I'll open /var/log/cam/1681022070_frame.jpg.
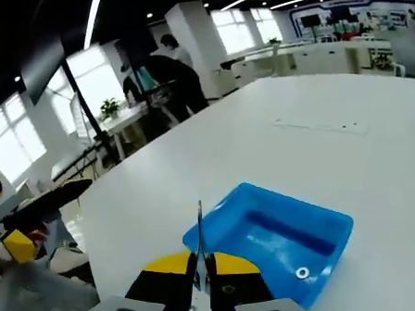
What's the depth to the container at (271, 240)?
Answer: 229mm
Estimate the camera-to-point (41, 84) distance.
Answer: 631mm
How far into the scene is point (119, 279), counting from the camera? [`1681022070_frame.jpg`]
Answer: 249mm
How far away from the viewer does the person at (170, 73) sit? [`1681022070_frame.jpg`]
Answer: 1938mm
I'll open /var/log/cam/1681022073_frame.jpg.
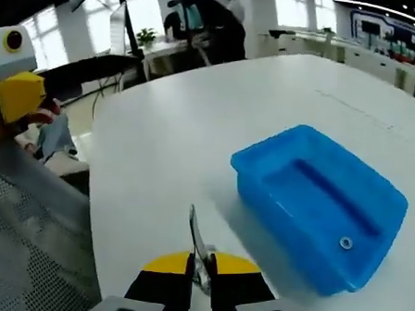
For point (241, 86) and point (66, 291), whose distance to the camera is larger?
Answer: point (241, 86)
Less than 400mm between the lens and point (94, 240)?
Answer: yes
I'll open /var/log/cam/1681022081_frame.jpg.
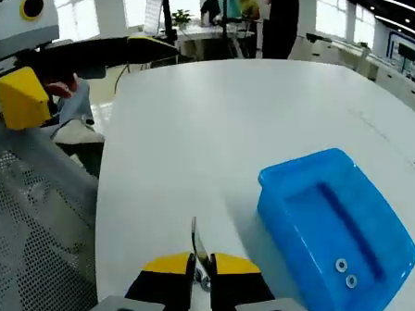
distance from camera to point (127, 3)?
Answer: 2810mm
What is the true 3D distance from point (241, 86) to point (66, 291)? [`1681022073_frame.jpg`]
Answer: 564mm
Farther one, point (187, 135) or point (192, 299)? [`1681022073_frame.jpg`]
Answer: point (187, 135)
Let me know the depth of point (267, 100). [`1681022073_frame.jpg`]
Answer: 421mm
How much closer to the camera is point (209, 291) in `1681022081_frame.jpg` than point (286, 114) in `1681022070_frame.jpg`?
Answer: 415mm
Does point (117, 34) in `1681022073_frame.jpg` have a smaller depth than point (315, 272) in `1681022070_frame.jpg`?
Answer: no
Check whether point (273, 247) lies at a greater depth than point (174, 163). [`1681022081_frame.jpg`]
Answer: no
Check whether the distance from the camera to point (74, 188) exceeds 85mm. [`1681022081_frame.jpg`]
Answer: yes
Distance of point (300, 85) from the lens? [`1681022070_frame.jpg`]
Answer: 766mm
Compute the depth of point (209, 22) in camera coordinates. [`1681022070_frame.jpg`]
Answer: 3599mm
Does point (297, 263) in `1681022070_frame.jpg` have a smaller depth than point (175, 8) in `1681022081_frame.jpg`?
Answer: yes
